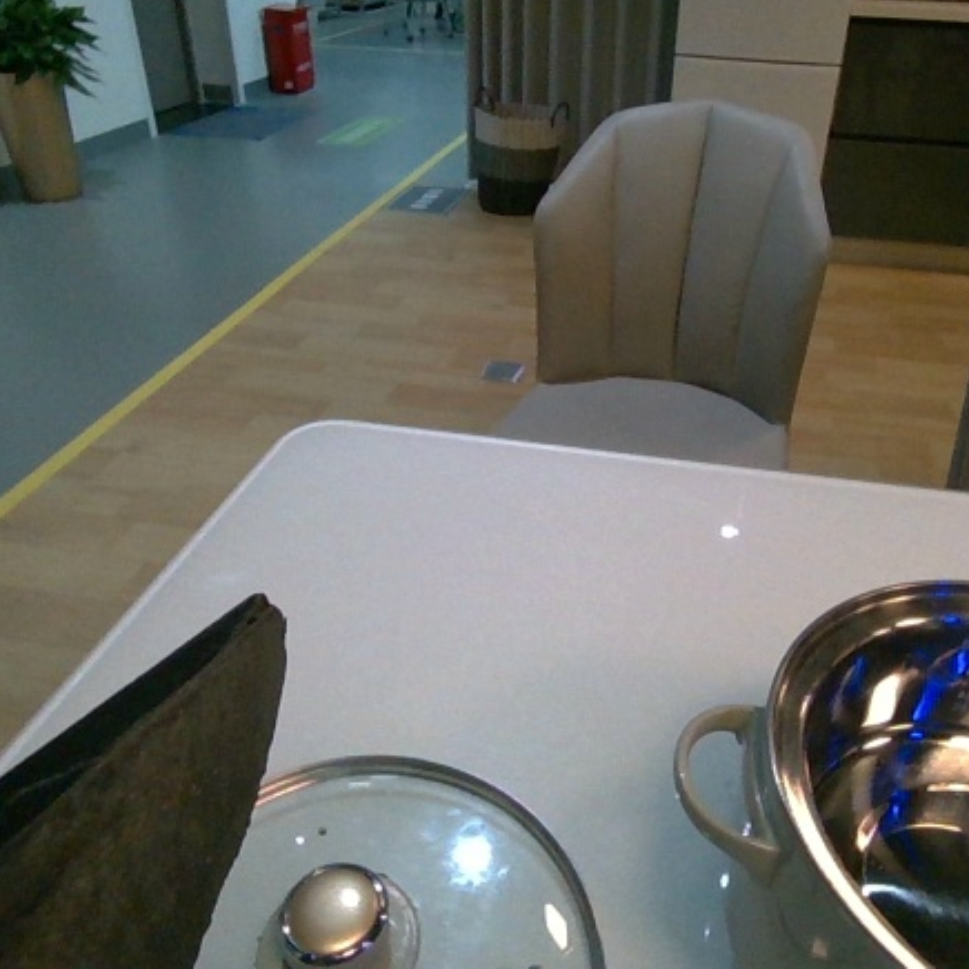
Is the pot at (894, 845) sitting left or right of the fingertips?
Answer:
right
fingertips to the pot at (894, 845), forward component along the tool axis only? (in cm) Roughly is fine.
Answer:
20
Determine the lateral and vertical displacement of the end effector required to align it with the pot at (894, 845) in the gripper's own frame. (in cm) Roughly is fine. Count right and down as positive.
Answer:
(15, 31)
